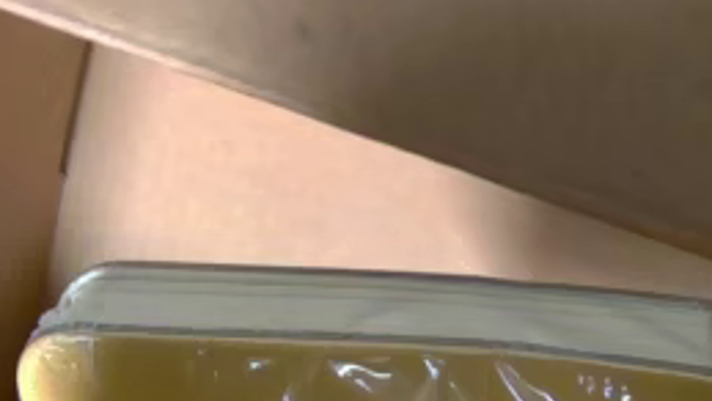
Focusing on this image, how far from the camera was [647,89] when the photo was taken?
0.083 m

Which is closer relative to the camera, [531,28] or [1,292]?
[531,28]

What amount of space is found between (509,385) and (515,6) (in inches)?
1.52

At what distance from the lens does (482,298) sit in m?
0.073

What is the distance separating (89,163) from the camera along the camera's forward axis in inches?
8.37

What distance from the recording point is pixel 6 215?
20.1 cm

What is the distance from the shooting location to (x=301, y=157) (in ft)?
0.646

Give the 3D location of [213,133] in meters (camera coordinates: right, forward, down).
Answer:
(-0.030, 0.203, -0.014)

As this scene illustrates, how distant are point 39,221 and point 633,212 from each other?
0.160 m

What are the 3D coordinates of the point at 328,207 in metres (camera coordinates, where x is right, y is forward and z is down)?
(-0.005, 0.196, 0.002)

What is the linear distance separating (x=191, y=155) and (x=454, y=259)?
0.063 meters

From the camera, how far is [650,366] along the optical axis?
6.5cm

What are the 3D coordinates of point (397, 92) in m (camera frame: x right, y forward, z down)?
(0.004, 0.091, -0.011)

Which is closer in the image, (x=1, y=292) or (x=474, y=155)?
(x=474, y=155)

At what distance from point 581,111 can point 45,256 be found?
16.3 centimetres

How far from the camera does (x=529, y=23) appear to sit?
87 mm

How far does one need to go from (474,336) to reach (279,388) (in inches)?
0.63

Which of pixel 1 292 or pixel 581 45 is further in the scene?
pixel 1 292

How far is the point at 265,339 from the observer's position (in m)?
0.070

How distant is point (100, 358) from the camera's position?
0.238ft

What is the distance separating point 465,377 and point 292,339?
0.014 meters
